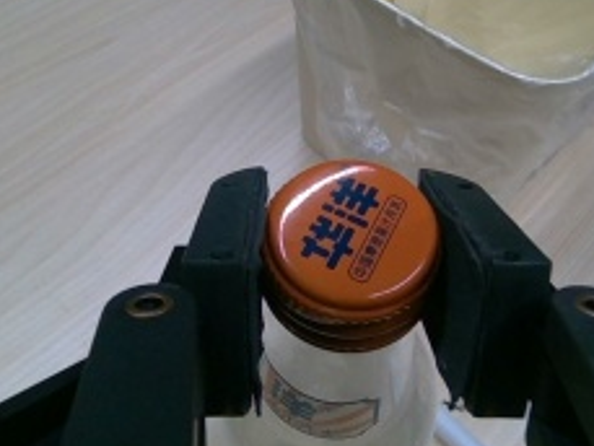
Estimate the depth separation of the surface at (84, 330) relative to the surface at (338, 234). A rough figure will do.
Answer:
22 cm.
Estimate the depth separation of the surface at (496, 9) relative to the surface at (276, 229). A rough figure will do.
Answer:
28 cm.
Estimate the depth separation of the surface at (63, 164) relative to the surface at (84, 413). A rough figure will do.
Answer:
31 cm.
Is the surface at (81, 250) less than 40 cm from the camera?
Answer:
Yes.
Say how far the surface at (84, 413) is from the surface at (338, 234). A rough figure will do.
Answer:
5 cm.
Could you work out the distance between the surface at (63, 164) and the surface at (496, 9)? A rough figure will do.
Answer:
30 cm.
